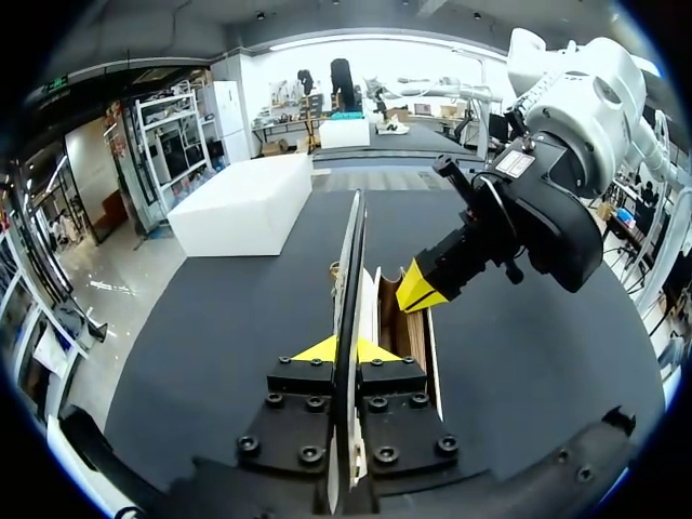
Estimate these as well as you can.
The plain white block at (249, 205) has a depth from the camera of 44.7 centimetres.
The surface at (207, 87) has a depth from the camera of 296.7 centimetres.
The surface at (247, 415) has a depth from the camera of 24.4 centimetres.
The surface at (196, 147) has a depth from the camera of 293.4 centimetres.
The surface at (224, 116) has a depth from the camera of 350.4 centimetres.
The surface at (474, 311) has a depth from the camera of 35.3 centimetres.
